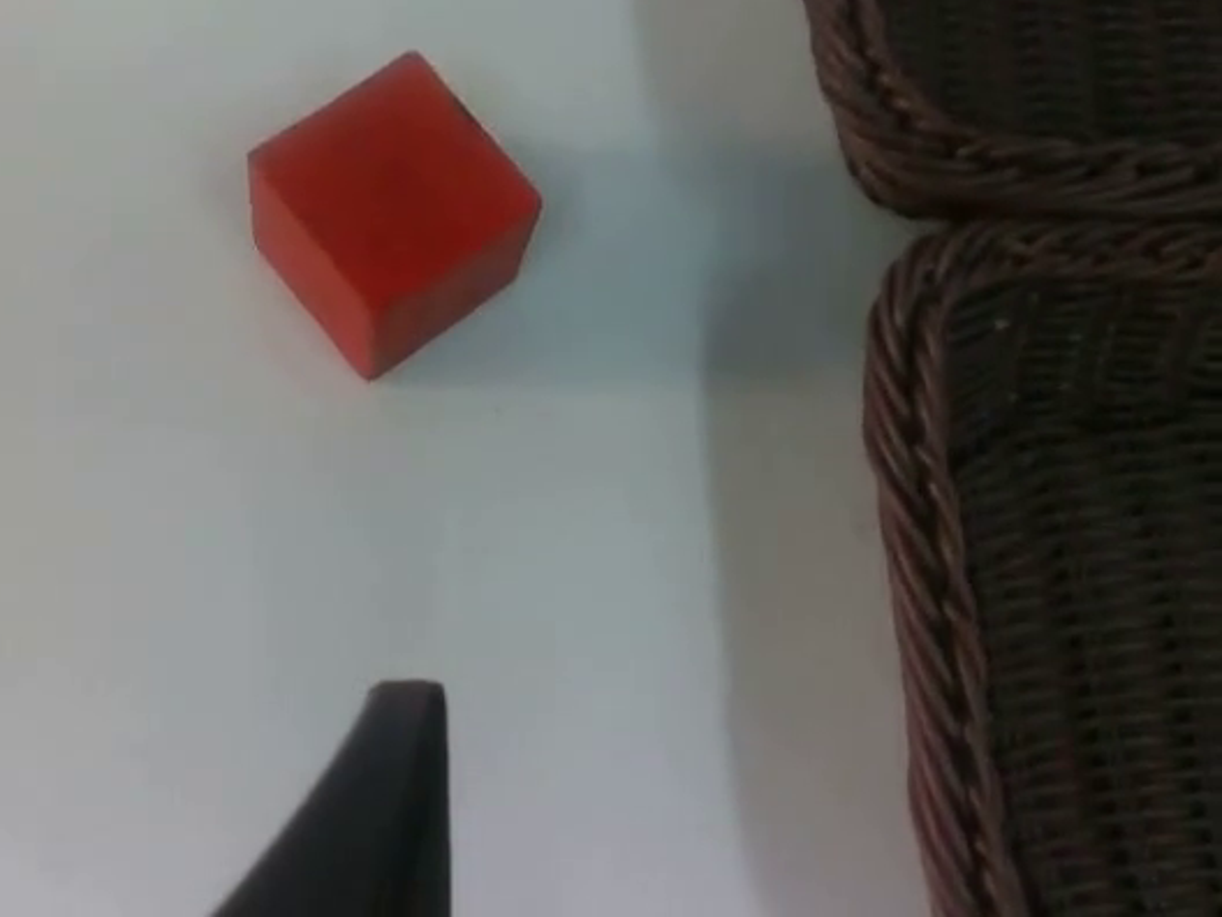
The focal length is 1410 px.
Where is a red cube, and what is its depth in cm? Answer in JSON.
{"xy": [392, 211], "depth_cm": 31.7}
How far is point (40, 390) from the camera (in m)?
0.343
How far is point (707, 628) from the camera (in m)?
0.347
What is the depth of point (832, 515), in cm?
36.1
